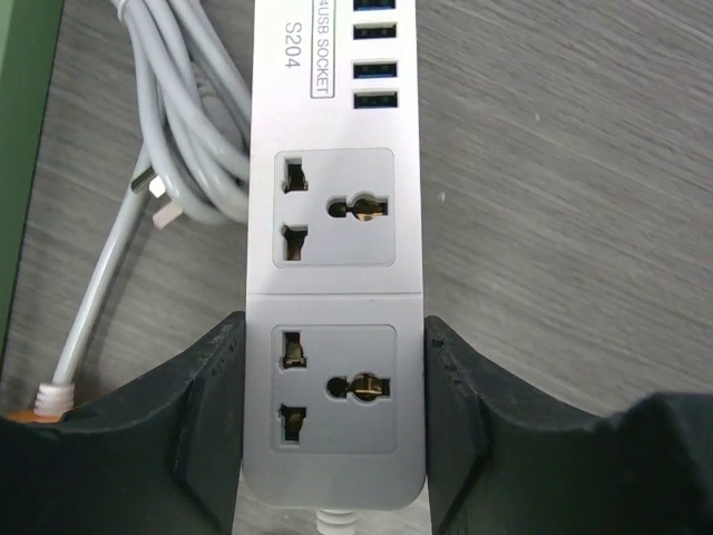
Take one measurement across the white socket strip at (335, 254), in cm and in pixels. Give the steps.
True size ≈ 4.7 cm
Edge pixels: (248, 254), (421, 254)
Apparent size = 421 - 248 = 173 px
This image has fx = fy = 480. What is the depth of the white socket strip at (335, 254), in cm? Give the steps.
Depth = focal length * true size / apparent size = 480 * 4.7 / 173 = 13.0 cm
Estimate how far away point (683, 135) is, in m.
0.21
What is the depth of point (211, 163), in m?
0.17
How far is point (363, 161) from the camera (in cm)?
13.4
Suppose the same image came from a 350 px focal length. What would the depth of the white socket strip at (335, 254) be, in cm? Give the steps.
Depth = focal length * true size / apparent size = 350 * 4.7 / 173 = 9.5 cm
